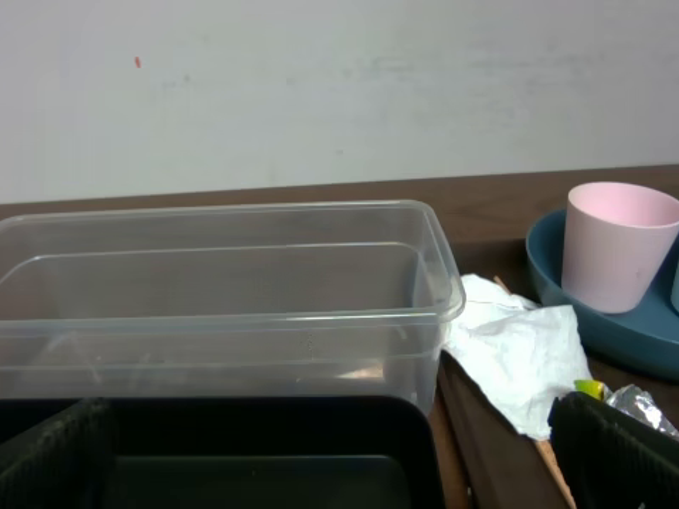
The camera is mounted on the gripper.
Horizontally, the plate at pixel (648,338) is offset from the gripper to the right.
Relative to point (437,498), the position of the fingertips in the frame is higher.
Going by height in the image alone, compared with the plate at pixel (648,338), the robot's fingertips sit lower.
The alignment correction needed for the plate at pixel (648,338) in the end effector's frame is 7.5 inches right and 3.8 inches down.
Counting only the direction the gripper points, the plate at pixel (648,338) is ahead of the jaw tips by 6.2 inches.
